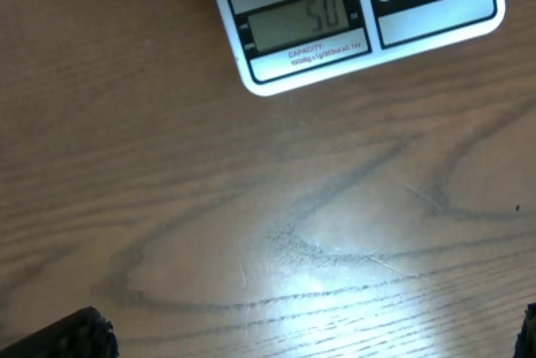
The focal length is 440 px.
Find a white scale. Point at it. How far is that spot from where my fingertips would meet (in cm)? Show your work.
Where the fingertips would meet: at (314, 341), depth: about 9.5 cm
White scale: at (335, 10), depth: about 23.4 cm
Ahead = object depth - fingertip depth = 23.4 - 9.5 = 13.9 cm
Right of the fingertips: about 1.0 cm
Down from the fingertips: about -12.8 cm
Straight-line distance = sqrt(ahead^2 + right^2 + down^2) = sqrt(13.9^2 + 1.0^2 + (-12.8)^2) = 18.9 cm
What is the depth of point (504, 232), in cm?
27.7
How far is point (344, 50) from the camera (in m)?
0.240
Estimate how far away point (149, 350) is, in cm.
28.0
